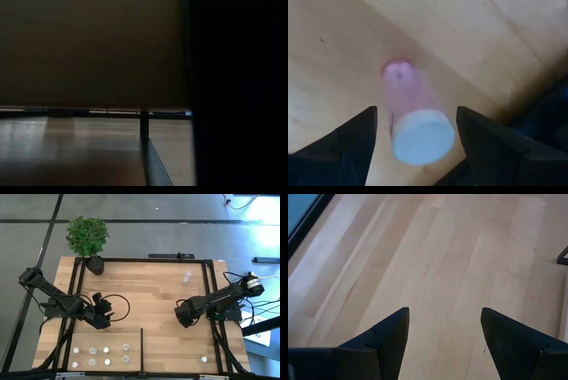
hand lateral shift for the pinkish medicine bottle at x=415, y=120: left: 0.5 centimetres
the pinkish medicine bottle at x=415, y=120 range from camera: 8.0 centimetres
